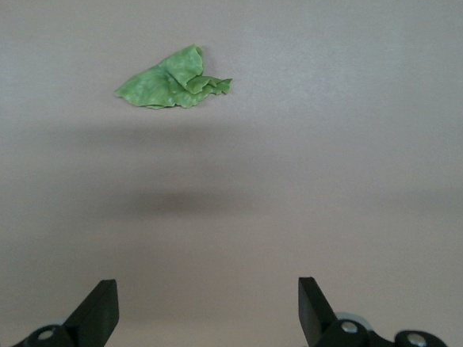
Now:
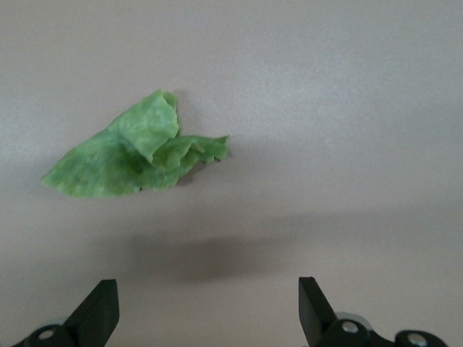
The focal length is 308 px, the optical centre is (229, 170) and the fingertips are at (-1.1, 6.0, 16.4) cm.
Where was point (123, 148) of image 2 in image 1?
[166, 78]
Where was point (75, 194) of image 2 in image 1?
[135, 102]
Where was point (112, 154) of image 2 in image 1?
[160, 80]
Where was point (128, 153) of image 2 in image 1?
[169, 81]
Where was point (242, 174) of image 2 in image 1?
[238, 105]
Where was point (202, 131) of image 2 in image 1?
[215, 75]
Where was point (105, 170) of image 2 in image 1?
[156, 89]
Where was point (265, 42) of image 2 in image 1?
[261, 22]
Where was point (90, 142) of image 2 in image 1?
[146, 72]
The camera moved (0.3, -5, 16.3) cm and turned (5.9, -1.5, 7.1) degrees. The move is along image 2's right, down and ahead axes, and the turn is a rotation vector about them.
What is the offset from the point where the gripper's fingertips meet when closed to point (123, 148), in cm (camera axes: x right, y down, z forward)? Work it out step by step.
In image 1: (166, 78)
Lens distortion: small
Corrected for the turn = (166, 78) rotated by (-5.9, 1.5, -7.1) degrees = (167, 120)
Shift in x = 167 - 123 = 44 px
Pixels from centre = 167 - 229 = -62 px
Depth = (focal length * move right - pixels from centre * move ahead) / shift = (308 * 0.3 - (-62) * 16.3) / 44 = (92.4 - (-1010.6)) / 44 = 1103 / 44 = 25.1 cm
Right of the camera = (x - centre x) * depth / focal length = (123 - 229) * 25.1 / 308 = -8.6 cm
Down from the camera = (y - centre y) * depth / focal length = (148 - 170) * 25.1 / 308 = -1.8 cm
Offset = (right, down, depth) - fingertips = (-8.6, -1.8, 25.1) - (-1.1, 6.0, 16.4) = (-7.5, -7.8, 8.7) cm
If I closed now, would that point be between the fingertips? no
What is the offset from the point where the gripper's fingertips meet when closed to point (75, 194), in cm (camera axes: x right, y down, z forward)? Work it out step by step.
In image 1: (135, 102)
Lens distortion: small
Corrected for the turn = (135, 102) rotated by (-5.9, 1.5, -7.1) degrees = (140, 146)
Shift in x = 140 - 75 = 65 px
Pixels from centre = 140 - 229 = -89 px
Depth = (focal length * move right - pixels from centre * move ahead) / shift = (308 * 0.3 - (-89) * 16.3) / 65 = (92.4 - (-1450.7)) / 65 = 1543.1 / 65 = 23.7 cm
Right of the camera = (x - centre x) * depth / focal length = (75 - 229) * 23.7 / 308 = -11.8 cm
Down from the camera = (y - centre y) * depth / focal length = (194 - 170) * 23.7 / 308 = 1.8 cm
Offset = (right, down, depth) - fingertips = (-11.8, 1.8, 23.7) - (-1.1, 6.0, 16.4) = (-10.7, -4.2, 7.3) cm
If I closed now, would that point be between the fingertips? no
